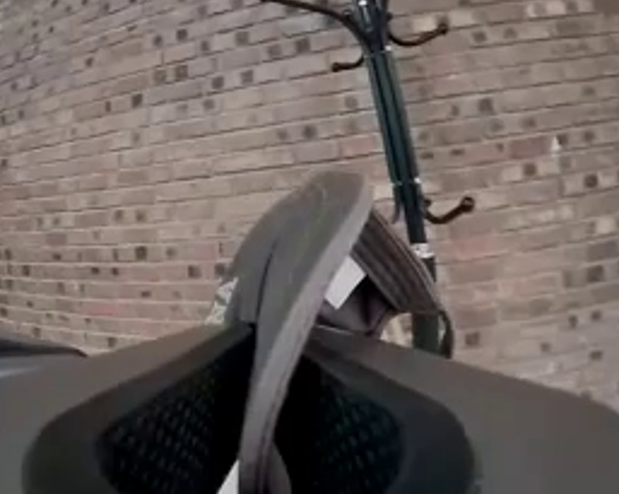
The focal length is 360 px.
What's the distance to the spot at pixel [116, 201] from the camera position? 1042 millimetres
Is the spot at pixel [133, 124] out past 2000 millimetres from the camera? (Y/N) N
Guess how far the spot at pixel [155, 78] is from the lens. 949 millimetres
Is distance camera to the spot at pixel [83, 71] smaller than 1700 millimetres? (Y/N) Y
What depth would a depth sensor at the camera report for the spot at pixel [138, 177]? 1016 millimetres
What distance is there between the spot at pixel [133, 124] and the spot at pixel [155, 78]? 159 millimetres
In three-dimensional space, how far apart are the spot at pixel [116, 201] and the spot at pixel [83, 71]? 472 millimetres
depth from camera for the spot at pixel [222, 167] 972 millimetres
